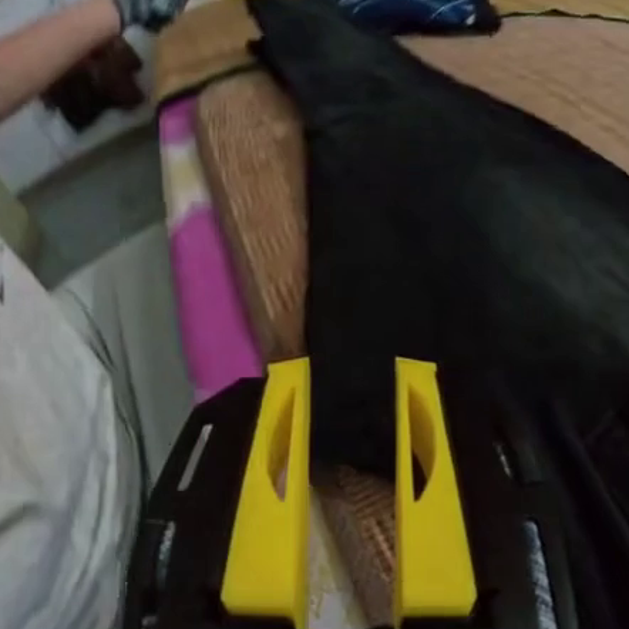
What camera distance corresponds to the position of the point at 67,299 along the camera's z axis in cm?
58.3

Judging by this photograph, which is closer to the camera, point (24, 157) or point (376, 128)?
point (376, 128)

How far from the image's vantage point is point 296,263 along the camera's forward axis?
34.3 centimetres

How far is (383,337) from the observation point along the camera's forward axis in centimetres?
26.8

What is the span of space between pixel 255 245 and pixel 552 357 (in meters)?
0.27

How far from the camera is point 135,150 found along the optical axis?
232.5 cm

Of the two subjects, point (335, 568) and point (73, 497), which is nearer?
point (335, 568)

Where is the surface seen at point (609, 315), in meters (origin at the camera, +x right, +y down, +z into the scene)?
(0.208, -0.005, 0.237)

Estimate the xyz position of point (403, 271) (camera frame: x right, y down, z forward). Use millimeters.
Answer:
(66, -33, 298)

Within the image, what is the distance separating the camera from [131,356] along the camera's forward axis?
19.87 inches

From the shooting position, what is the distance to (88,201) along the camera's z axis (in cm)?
213.8

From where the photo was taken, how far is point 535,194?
12.72 inches

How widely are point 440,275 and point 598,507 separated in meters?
0.19

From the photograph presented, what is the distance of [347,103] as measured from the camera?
18.04 inches

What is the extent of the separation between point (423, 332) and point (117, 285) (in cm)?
51.4

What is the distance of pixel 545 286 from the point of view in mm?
263

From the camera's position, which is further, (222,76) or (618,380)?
(222,76)

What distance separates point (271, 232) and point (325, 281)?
0.09m

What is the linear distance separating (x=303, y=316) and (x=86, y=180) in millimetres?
2605

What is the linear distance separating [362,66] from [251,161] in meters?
0.23

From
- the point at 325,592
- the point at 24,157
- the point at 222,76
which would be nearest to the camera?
the point at 325,592

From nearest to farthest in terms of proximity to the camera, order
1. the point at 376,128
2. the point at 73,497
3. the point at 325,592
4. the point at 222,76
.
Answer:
1. the point at 325,592
2. the point at 73,497
3. the point at 376,128
4. the point at 222,76

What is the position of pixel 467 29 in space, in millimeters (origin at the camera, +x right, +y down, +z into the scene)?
(258, -525, 599)
